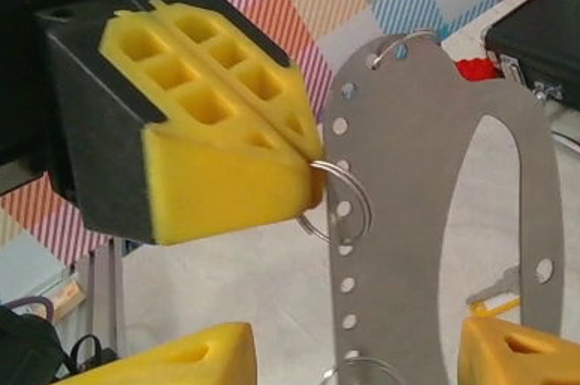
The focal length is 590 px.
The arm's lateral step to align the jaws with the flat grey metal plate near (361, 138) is 0.2 centimetres to the right.
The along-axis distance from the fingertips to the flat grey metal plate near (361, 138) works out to 6.0 centimetres.
